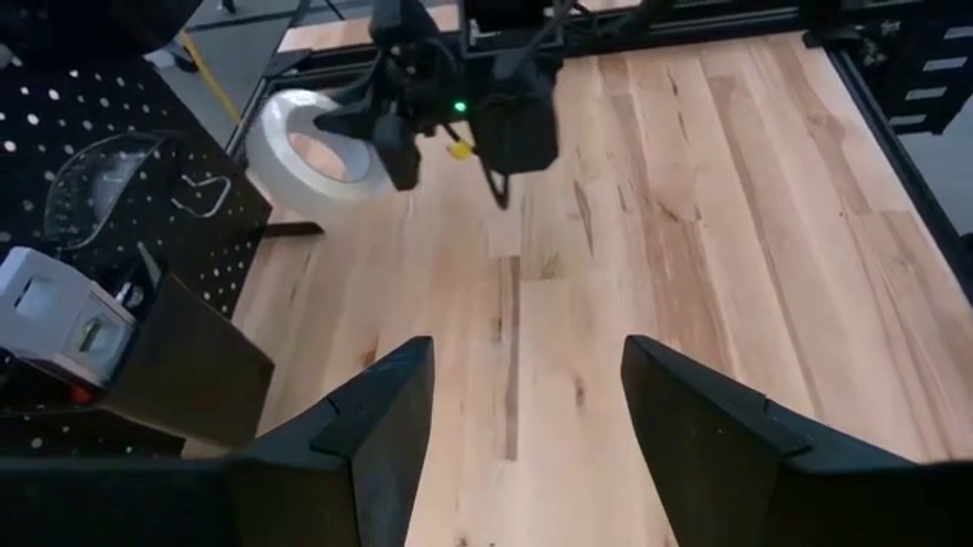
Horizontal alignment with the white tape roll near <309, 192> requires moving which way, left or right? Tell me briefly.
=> It's left for the white tape roll near <309, 192>.
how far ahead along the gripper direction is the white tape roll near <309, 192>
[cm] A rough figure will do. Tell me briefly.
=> Roughly 29 centimetres.
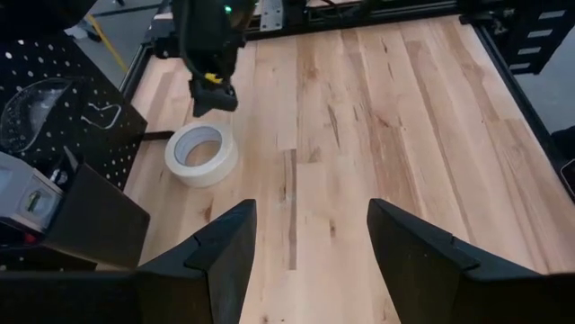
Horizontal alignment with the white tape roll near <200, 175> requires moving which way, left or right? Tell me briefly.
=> It's left for the white tape roll near <200, 175>.
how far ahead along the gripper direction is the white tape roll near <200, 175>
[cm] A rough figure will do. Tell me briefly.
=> Roughly 32 centimetres.
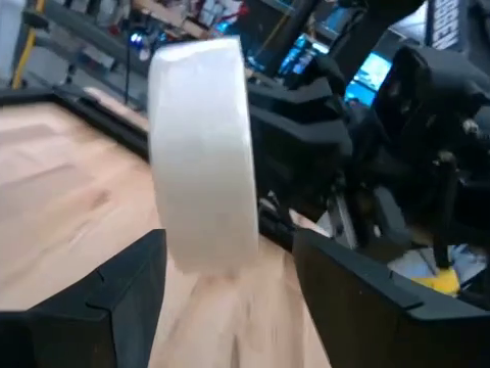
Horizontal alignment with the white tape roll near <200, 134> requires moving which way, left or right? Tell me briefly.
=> It's left for the white tape roll near <200, 134>.
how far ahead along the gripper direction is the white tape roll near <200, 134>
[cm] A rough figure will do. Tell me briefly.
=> Roughly 2 centimetres.
